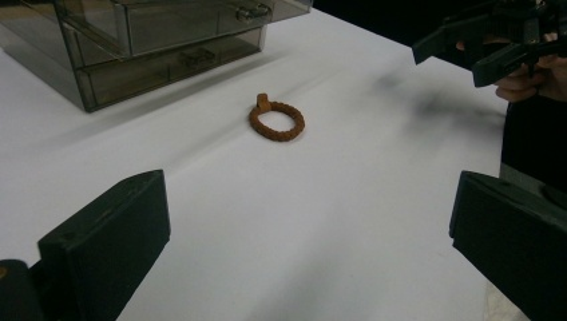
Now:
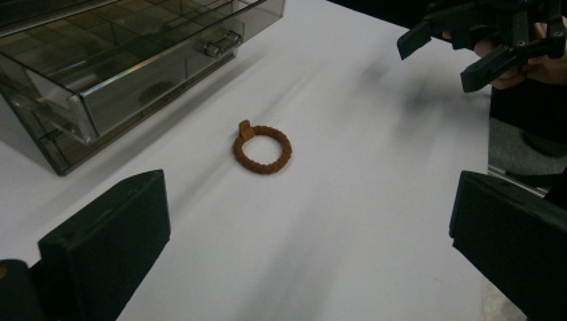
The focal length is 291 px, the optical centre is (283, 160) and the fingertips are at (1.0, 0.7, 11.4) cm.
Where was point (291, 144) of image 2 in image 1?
[305, 120]
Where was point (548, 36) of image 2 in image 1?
[561, 38]
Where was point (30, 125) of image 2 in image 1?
[72, 53]
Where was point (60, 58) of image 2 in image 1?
out of view
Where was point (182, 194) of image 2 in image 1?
[194, 144]
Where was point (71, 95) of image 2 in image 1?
[117, 4]
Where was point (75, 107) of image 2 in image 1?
[118, 16]
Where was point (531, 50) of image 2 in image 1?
[542, 47]
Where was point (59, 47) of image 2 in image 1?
out of view
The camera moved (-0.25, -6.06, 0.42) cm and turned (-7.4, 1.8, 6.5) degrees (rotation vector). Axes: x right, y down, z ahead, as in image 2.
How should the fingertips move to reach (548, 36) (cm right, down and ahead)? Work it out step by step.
Match in image 1: (561, 38)
Lens distortion: small
Without the rotation = (561, 38) rotated by (7.4, -1.8, -6.5) degrees = (545, -37)
Shift in y = -37 − 36 = -73 px
Pixels from centre = -37 − 160 = -197 px
Depth = (focal length × move down − pixels from centre × move ahead) / shift = (291 × (-6.06) − (-197) × 0.42) / (-73) = (-1763.46 − (-82.74)) / (-73) = -1680.72 / (-73) = 23.0 cm
Right of the camera ≈ 21.1 cm
Down from the camera ≈ -9.9 cm
Offset = (right, down, depth) − fingertips = (21.1, -9.9, 23.0) − (1.0, 0.7, 11.4) = (20.1, -10.6, 11.6) cm
Is that point where the fingertips would close? no
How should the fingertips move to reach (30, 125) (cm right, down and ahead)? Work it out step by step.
Match in image 1: (72, 53)
Lens distortion: small
Without the rotation = (72, 53) rotated by (7.4, -1.8, -6.5) degrees = (32, 32)
Shift in y = 32 − 125 = -93 px
Pixels from centre = 32 − 160 = -128 px
Depth = (focal length × move down − pixels from centre × move ahead) / shift = (291 × (-6.06) − (-128) × 0.42) / (-93) = (-1763.46 − (-53.76)) / (-93) = -1709.7 / (-93) = 18.4 cm
Right of the camera ≈ -16.2 cm
Down from the camera ≈ -2.3 cm
Offset = (right, down, depth) − fingertips = (-16.2, -2.3, 18.4) − (1.0, 0.7, 11.4) = (-17.2, -3.0, 7.0) cm
Is that point where the fingertips would close? no
